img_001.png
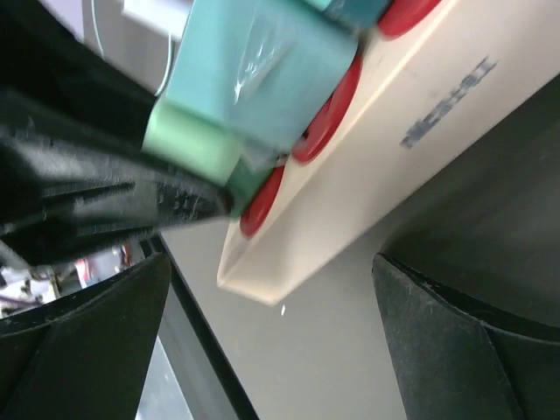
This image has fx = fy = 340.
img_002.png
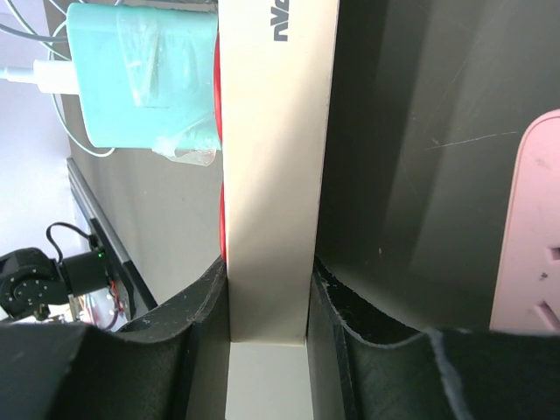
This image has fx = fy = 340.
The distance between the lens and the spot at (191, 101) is 10.6 centimeters.
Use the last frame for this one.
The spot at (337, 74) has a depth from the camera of 12.0 centimeters.
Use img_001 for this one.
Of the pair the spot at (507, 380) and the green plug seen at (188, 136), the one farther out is the green plug seen at (188, 136).
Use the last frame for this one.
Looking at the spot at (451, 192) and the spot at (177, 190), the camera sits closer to the spot at (451, 192).
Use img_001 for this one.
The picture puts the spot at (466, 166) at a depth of 11.5 centimeters.
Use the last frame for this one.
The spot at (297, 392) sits 19.3 centimeters from the camera.
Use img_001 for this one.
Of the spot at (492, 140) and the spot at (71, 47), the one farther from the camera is the spot at (71, 47).
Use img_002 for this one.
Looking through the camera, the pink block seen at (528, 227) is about 8.1 centimeters away.
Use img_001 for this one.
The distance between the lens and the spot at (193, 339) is 36.3 centimeters.
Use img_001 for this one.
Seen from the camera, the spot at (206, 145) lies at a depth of 11.6 centimeters.
